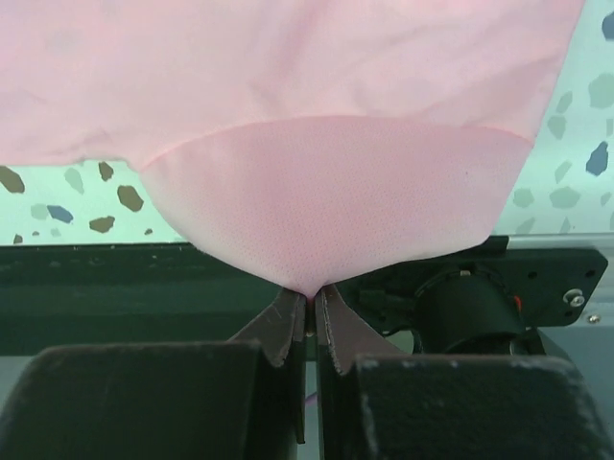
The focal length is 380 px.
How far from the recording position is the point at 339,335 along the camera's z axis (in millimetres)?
85

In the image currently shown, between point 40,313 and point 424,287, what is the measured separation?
28.8 cm

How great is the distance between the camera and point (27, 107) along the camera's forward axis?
19.8cm

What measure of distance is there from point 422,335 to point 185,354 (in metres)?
0.222

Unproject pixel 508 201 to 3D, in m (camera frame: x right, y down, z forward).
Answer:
(0.123, -0.022, 0.237)

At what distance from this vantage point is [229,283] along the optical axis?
271mm

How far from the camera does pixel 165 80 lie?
191mm

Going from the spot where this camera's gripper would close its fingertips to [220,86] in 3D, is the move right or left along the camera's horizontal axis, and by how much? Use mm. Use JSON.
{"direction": "left", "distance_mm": 47}

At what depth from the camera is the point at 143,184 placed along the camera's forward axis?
222mm

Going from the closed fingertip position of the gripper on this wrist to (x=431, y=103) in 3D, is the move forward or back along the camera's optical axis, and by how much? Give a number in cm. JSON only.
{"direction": "forward", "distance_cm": 4.8}

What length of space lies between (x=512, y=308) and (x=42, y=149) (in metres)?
0.301

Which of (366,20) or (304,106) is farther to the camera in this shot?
(304,106)

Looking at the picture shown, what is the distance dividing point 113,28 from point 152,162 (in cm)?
6.7

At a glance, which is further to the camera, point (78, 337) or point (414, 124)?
point (78, 337)

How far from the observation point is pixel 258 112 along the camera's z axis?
0.659 feet

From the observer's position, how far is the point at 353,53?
185 mm

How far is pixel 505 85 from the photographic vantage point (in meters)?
0.192

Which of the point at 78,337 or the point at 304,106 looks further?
the point at 78,337

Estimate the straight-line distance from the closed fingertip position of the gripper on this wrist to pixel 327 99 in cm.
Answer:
10.2

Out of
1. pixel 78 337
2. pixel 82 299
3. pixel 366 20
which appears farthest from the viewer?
pixel 78 337

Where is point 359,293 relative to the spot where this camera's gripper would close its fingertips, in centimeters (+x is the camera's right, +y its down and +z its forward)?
(3.3, 2.3, 12.0)

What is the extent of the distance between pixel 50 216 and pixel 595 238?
14.27 inches

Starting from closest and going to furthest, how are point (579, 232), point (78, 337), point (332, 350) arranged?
point (332, 350), point (579, 232), point (78, 337)

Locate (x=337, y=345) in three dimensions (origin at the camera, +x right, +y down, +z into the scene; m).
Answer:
(0.005, 0.023, 0.078)

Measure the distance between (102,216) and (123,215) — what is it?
14 mm

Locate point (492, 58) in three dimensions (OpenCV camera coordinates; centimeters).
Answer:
(8.8, -8.8, 18.5)

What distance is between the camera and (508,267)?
26.0 cm
